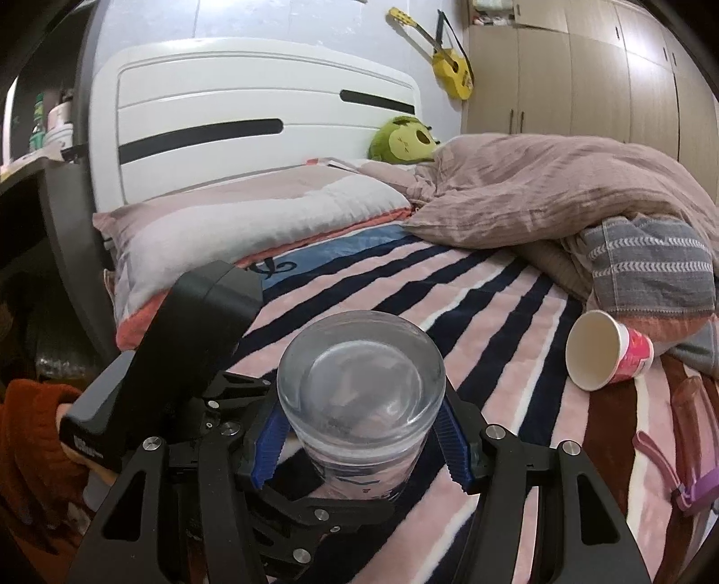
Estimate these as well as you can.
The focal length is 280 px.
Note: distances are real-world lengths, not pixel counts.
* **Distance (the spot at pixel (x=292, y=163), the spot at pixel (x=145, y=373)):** 93.7 cm
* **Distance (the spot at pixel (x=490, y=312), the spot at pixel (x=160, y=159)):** 83.4 cm
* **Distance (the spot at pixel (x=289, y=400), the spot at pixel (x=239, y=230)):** 34.9 cm
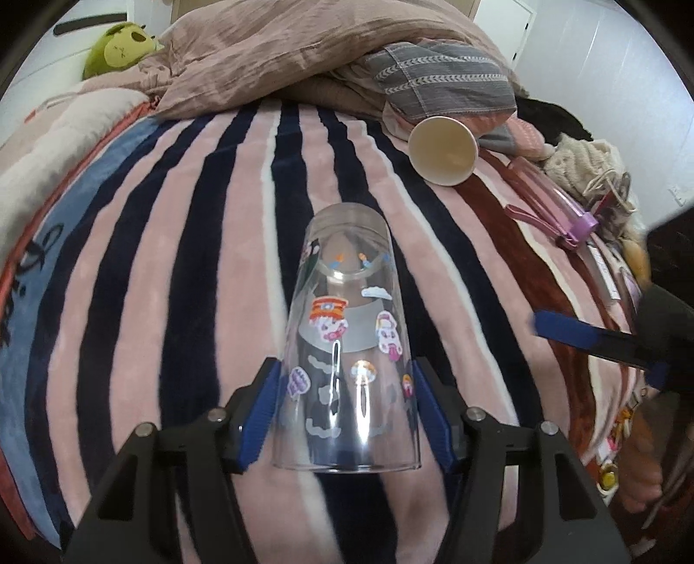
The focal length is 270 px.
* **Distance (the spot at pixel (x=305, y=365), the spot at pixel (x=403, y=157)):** 30.2 cm
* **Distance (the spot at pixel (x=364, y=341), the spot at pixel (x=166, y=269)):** 13.9 cm
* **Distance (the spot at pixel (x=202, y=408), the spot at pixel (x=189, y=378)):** 1.7 cm
